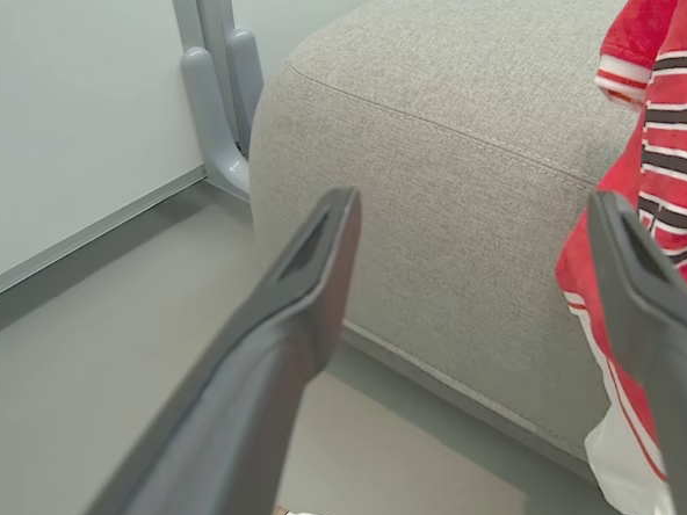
[request] What's the camera's distance to the seat at <433, 114>?
[reply] 386 millimetres
[request] What's the camera's distance to the spot at <565, 50>?
[reply] 395 millimetres
[request] What's the camera's distance to the spot at <21, 8>?
[reply] 539 millimetres
[request] What's the camera's distance to the spot at <11, 195>?
[reply] 619 millimetres
[request] What's the camera's distance to the spot at <324, 398>?
[reply] 603 millimetres
